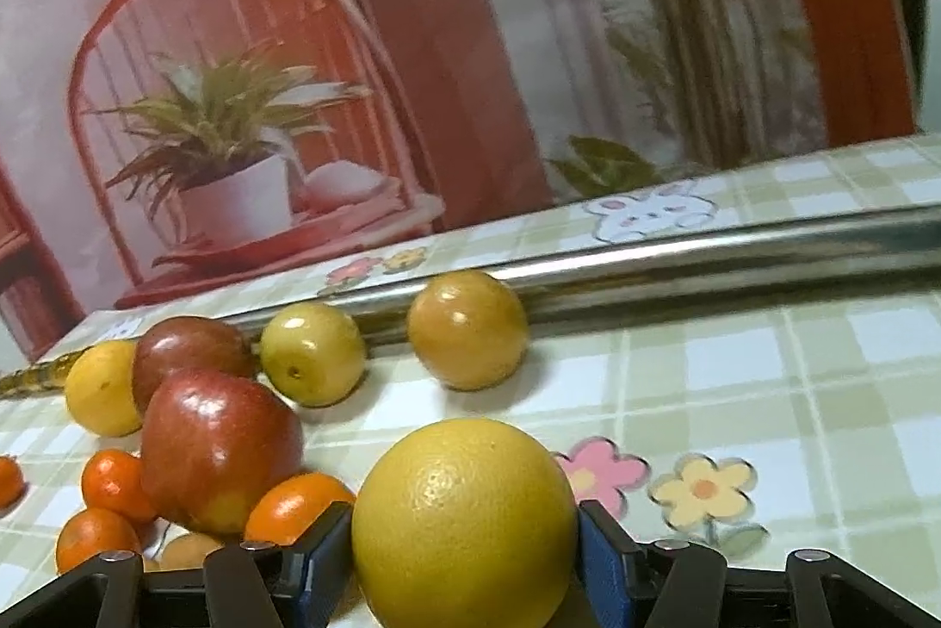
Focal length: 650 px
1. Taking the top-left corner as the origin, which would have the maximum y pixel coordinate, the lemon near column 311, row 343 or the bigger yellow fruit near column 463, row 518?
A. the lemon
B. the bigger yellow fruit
B.
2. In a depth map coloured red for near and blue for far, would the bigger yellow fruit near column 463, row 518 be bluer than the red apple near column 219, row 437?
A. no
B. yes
A.
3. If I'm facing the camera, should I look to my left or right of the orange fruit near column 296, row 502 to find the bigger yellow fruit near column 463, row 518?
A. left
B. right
A.
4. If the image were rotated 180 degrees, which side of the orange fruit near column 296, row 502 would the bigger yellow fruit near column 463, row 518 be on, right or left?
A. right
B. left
B.
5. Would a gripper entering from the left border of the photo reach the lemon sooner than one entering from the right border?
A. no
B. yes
B.
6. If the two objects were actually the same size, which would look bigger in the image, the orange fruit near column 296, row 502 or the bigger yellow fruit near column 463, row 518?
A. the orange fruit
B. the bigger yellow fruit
B.
